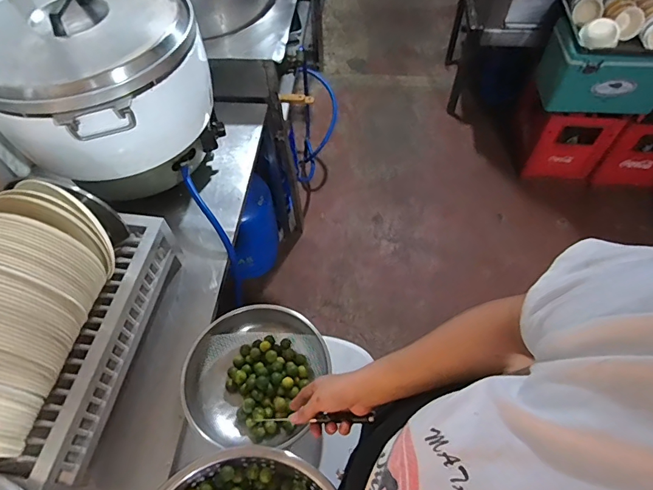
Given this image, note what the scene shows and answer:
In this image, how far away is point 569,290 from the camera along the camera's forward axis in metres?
0.32

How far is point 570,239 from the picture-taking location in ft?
5.84

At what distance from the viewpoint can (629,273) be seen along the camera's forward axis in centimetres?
25.9

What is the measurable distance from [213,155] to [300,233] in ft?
2.51

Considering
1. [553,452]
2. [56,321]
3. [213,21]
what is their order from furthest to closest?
[213,21]
[56,321]
[553,452]

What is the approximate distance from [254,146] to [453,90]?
1594 mm

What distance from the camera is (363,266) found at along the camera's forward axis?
69.47 inches

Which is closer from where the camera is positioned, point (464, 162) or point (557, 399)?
point (557, 399)

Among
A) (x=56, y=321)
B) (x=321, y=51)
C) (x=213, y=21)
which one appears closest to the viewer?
(x=56, y=321)

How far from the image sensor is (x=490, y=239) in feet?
5.92

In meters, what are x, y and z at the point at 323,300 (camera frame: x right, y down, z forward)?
(-0.014, 0.232, 1.739)

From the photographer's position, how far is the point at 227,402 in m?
0.85

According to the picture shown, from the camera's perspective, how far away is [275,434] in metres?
0.81

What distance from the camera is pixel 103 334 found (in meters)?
0.77

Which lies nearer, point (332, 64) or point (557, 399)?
point (557, 399)

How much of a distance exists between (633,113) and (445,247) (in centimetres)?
97.3

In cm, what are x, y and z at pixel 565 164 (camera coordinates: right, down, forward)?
(112.2, -37.9, 196.2)

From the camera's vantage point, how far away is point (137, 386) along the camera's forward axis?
86.4 centimetres

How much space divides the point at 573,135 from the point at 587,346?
76.02 inches

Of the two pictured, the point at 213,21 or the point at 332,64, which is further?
the point at 332,64

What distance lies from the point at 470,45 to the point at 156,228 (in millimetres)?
1835

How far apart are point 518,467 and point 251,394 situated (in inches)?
26.58

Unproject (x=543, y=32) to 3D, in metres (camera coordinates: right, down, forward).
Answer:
(0.927, -0.909, 1.784)
